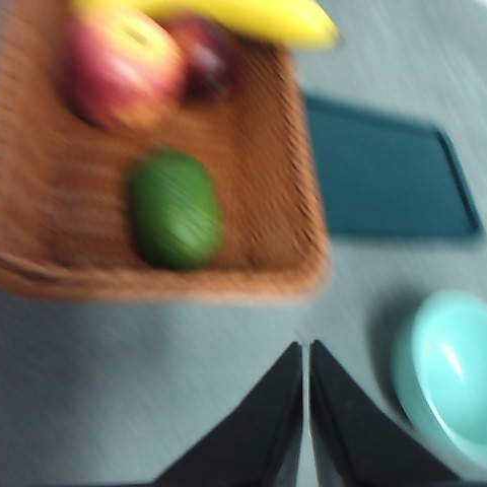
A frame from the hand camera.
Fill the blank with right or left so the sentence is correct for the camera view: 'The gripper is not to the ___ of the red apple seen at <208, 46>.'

left

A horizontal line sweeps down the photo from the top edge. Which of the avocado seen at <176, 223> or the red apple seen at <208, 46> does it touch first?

the red apple

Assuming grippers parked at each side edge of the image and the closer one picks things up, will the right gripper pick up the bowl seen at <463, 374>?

yes

